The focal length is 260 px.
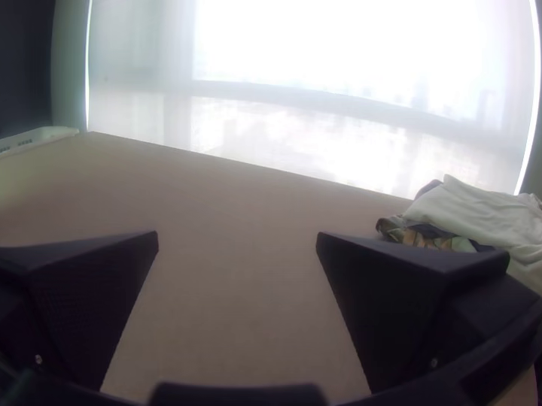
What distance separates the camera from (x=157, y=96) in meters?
0.87

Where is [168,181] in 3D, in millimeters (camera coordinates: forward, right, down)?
(479, -199, -40)

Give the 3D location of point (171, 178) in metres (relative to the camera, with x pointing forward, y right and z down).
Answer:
(0.494, -0.201, -0.047)

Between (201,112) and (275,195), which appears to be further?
(201,112)

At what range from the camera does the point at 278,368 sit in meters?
0.18

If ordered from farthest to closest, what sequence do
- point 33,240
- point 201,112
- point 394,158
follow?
point 201,112
point 394,158
point 33,240

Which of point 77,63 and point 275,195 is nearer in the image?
point 275,195

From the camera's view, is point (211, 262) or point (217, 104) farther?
point (217, 104)

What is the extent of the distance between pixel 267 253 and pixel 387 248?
0.26 meters

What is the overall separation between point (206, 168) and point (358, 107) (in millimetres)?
444

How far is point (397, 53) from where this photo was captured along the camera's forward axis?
0.56 m

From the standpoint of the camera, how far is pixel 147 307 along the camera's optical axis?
0.22 meters

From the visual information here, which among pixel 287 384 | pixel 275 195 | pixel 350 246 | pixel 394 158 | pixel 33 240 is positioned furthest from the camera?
pixel 394 158

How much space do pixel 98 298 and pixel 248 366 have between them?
0.17m

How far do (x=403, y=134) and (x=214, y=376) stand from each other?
70.5 cm

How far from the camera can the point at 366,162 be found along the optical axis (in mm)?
708

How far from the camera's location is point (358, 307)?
3.13 inches

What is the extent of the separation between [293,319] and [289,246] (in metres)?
0.12

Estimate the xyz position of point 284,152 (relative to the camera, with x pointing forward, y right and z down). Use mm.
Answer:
(785, 44, -155)

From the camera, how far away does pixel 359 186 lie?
2.431 feet

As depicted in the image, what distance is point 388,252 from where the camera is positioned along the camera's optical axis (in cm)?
6.8

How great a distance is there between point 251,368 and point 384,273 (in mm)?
168

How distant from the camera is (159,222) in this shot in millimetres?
351
